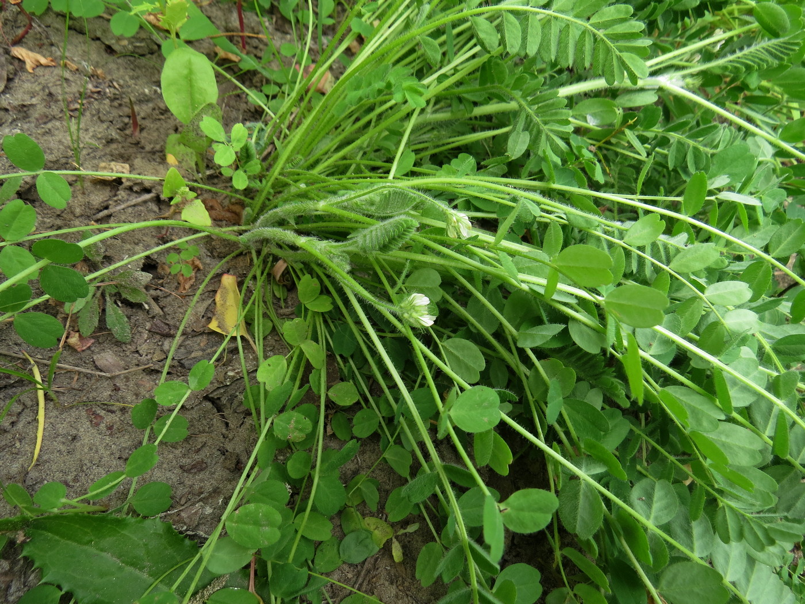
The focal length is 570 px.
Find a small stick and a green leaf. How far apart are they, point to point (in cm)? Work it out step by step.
Small stick: at (124, 205), depth: about 21.8 cm
Green leaf: at (187, 83), depth: about 20.7 cm
Difference in the image plane: about 5.1 cm
Depth difference = 21.8 - 20.7 = 1.1 cm
Straight-line distance = sqrt(difference in the image plane^2 + depth difference^2) = sqrt(5.1^2 + 1.1^2) = 5.2 cm
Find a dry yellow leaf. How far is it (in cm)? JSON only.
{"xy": [227, 308], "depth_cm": 22.0}
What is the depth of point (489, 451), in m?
0.159
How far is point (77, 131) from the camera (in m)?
0.216
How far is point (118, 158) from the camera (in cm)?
22.3
